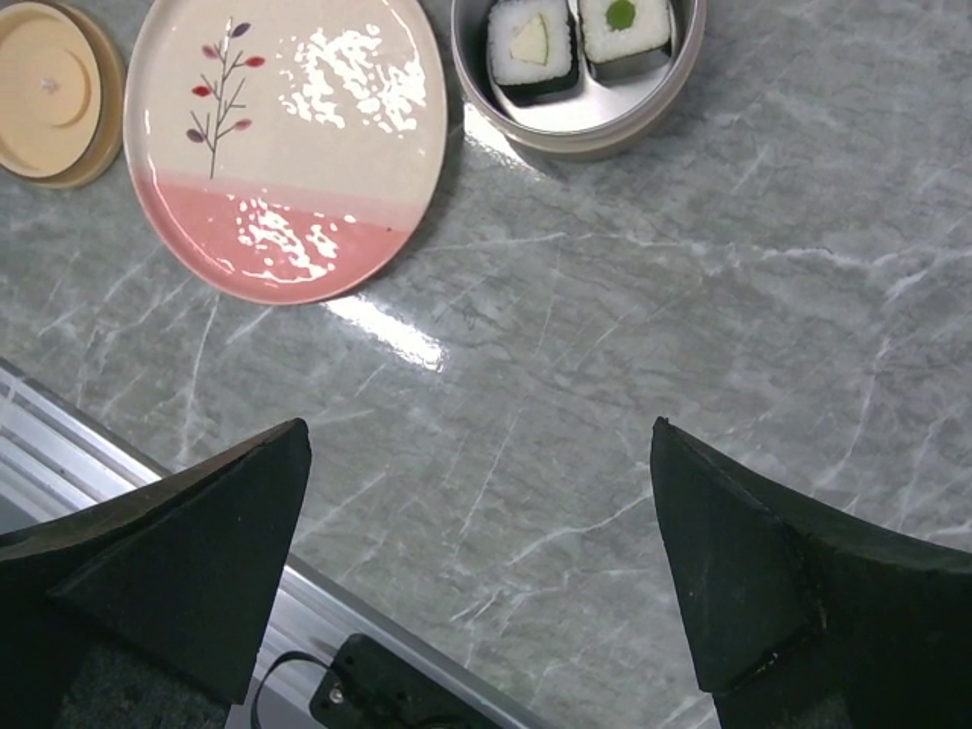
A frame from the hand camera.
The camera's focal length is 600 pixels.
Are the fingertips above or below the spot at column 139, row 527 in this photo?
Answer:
Above.
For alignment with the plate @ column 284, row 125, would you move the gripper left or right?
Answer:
Left.
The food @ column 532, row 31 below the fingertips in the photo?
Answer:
No.
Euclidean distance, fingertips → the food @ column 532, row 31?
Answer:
22.9 cm.
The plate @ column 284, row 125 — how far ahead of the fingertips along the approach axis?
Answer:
24.6 cm.
